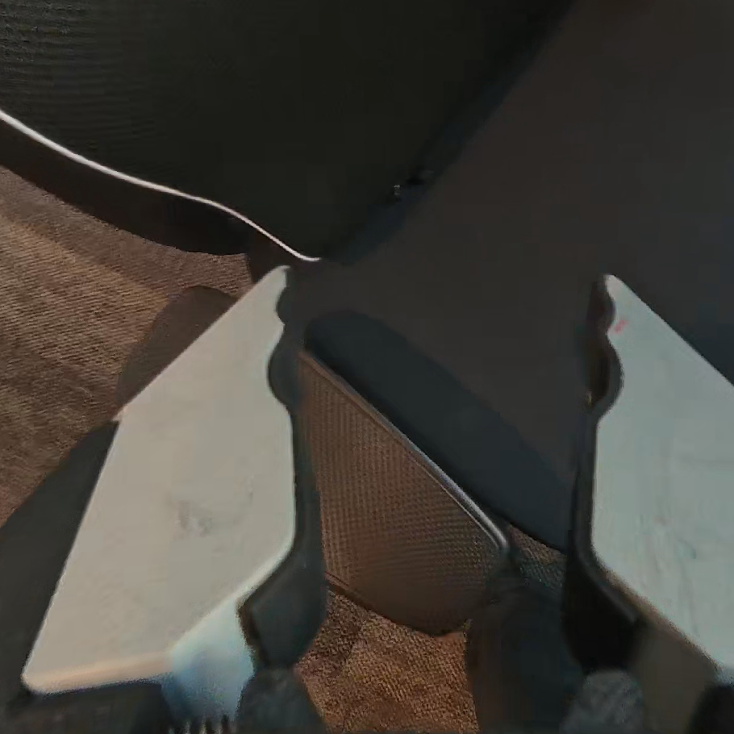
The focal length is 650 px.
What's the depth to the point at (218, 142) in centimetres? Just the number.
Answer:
34.7
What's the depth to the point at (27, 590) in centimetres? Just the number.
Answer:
7.5
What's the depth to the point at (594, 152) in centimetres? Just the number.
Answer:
51.7
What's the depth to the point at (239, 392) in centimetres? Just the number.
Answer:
10.0
